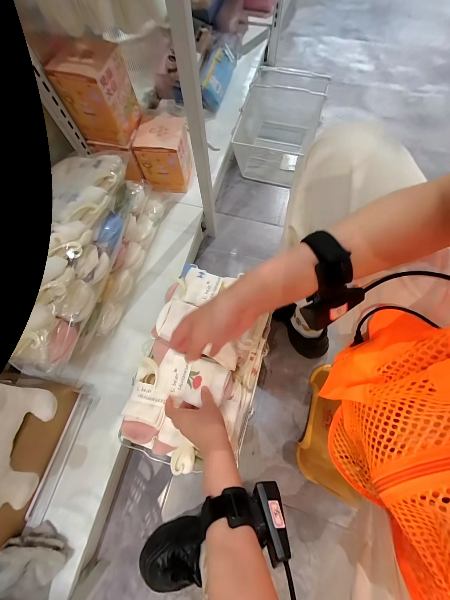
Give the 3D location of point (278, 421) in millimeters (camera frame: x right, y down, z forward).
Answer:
(136, 306, 607)

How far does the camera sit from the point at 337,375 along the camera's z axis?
29.4 cm

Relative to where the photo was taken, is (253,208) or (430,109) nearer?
(253,208)

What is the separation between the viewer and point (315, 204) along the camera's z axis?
0.316 m

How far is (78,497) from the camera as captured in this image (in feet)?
1.533

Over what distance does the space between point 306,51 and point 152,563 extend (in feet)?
6.142

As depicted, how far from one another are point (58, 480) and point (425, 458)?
618mm

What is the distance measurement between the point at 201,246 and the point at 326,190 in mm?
518

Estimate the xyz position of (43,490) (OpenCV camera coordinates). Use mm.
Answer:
(-362, 381, 480)

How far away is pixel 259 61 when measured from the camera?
93.3 cm

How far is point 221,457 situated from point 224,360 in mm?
147

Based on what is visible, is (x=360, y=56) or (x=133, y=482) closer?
(x=133, y=482)

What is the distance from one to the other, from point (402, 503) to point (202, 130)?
2.001 feet

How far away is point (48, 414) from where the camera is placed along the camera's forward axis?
389 mm

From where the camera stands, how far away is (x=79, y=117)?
535mm

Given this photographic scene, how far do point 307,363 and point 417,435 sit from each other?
0.439 metres

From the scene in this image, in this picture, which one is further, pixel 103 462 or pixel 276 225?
pixel 276 225

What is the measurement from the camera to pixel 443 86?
1030 mm

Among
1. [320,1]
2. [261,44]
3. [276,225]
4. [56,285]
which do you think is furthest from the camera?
[320,1]

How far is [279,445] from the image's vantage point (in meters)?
0.589

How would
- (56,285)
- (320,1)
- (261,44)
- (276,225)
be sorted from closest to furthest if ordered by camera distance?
1. (56,285)
2. (276,225)
3. (261,44)
4. (320,1)

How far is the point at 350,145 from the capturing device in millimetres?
275

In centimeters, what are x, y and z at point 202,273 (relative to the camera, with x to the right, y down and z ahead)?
(-4.6, -5.4, 48.2)
